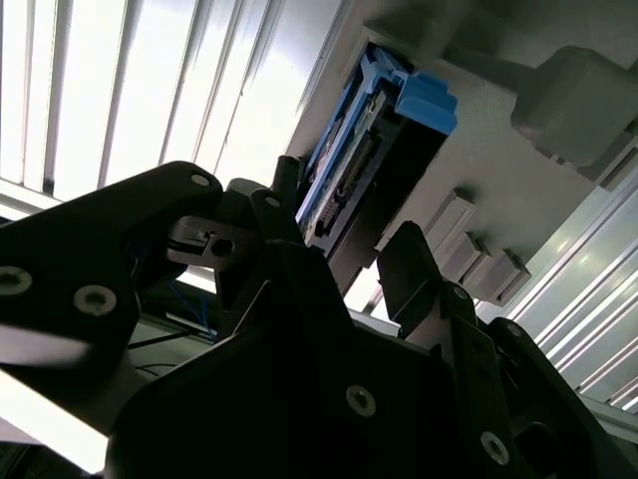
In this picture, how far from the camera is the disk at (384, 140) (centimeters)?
11.7 centimetres.
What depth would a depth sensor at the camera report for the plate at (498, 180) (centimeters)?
27.7 centimetres.
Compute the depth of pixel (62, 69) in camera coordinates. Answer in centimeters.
25.9 centimetres.
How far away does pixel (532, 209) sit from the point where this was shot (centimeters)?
28.7 centimetres.
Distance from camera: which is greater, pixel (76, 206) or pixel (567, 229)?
Pixel (567, 229).
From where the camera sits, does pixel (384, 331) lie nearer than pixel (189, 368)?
No.
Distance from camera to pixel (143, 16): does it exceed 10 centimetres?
Yes.
